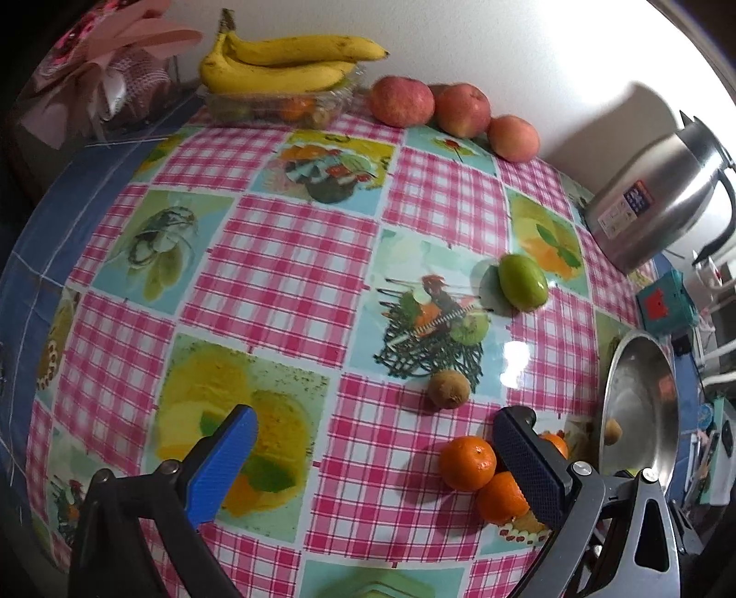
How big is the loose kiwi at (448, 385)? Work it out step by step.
Actual size: about 2.5 cm
Edge pixels: (448, 369), (448, 409)
Apparent size = 409 - 369 = 40 px
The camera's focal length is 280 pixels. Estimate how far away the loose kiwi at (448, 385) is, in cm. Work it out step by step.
Distance = focal length * actual size / apparent size = 280 * 2.5 / 40 = 17.5 cm
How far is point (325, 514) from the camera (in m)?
0.145
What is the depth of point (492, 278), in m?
0.225
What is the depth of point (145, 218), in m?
0.188
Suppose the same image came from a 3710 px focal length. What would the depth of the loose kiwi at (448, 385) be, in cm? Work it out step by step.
Distance = focal length * actual size / apparent size = 3710 * 2.5 / 40 = 231.9 cm
